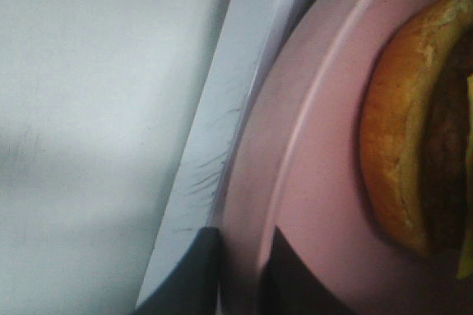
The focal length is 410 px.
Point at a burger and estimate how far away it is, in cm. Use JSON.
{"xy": [430, 123], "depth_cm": 14.5}
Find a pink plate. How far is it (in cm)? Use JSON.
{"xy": [410, 288], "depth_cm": 20.2}
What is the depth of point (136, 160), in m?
0.171
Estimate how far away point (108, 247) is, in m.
0.172
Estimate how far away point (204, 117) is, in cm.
15.0
